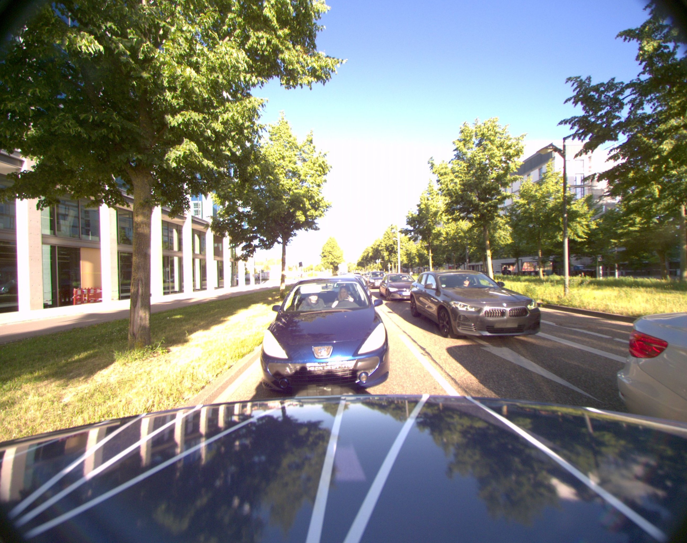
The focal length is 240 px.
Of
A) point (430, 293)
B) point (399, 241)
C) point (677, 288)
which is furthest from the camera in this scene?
point (399, 241)

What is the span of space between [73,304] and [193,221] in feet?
37.0

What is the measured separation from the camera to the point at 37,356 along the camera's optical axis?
17.2 feet

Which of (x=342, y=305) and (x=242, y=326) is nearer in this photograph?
(x=342, y=305)

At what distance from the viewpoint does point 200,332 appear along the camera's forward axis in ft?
23.2

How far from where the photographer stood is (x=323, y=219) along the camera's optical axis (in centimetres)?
1333

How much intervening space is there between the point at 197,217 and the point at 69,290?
1178cm

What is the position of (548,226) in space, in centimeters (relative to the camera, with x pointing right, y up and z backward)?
(1949, 458, -2309)

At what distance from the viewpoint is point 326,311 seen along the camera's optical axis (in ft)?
18.2

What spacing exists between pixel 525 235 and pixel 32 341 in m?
32.7

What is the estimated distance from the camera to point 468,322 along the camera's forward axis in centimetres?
471

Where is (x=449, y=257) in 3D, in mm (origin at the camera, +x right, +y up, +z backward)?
(31469, 4898, -72677)

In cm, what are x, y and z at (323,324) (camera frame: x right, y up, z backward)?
(-32, -74, -357)

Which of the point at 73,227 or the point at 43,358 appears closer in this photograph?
the point at 43,358

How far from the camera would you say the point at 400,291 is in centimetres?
1168

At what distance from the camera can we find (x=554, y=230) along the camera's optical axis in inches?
883

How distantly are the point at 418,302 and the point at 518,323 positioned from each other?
115 inches

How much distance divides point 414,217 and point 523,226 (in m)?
12.1

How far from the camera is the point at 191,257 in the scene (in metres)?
22.6

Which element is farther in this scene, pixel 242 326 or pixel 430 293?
pixel 242 326

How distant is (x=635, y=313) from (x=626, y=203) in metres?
16.0

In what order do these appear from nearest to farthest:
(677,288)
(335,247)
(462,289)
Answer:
(462,289) < (677,288) < (335,247)

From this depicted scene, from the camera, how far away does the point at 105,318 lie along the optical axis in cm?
1004
